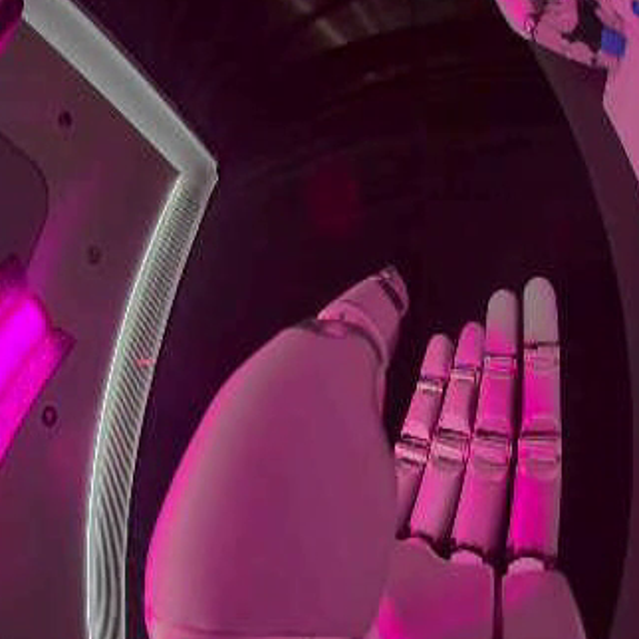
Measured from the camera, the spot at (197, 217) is 1550mm away.
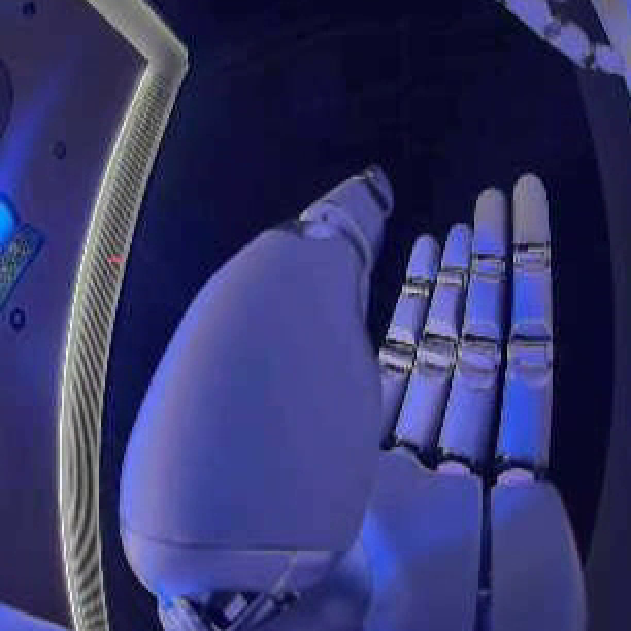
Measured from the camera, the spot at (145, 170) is 1217mm away.
